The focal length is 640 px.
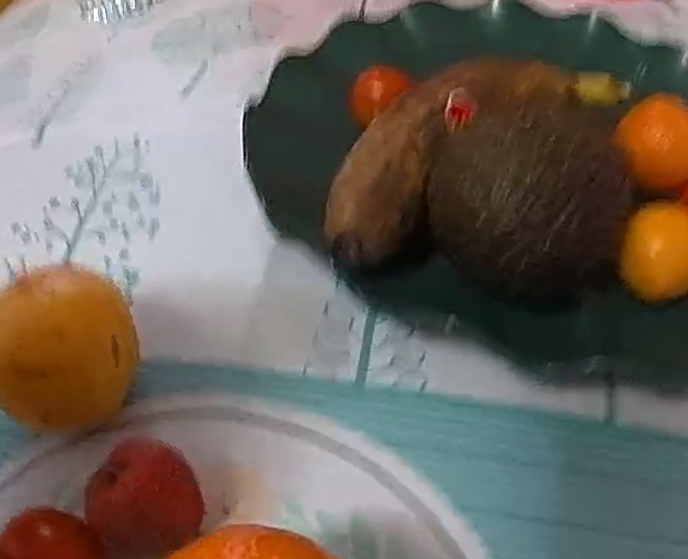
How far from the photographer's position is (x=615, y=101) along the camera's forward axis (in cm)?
25.5

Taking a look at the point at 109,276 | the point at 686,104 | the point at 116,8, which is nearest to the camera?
the point at 109,276

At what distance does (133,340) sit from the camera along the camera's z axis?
0.623 feet

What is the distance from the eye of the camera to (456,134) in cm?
19.4

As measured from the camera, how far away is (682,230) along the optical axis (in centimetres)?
19.4

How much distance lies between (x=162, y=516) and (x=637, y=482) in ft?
0.454

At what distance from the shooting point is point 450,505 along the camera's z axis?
17.0 centimetres

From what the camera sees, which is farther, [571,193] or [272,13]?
[272,13]

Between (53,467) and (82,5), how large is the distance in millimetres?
383

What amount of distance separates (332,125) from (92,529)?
0.626 feet

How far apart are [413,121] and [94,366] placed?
134mm

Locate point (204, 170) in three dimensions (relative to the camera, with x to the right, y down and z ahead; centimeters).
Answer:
(-6.0, -5.1, 28.0)

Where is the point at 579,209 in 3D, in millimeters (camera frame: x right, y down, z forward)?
(68, -23, 177)

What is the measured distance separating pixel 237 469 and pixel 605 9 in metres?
0.379

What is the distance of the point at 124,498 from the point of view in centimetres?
15.0

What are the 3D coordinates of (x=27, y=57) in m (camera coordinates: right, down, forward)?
(-0.217, -0.178, 0.409)

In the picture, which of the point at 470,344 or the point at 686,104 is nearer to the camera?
the point at 470,344

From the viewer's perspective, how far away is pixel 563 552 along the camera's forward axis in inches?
6.23

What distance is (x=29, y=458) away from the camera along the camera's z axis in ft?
0.623

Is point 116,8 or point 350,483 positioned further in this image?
point 116,8

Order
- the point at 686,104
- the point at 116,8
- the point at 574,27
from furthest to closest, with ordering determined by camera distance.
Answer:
the point at 116,8 > the point at 574,27 > the point at 686,104

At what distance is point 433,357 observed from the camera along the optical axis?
20.4cm

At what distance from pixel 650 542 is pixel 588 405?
1.86 inches
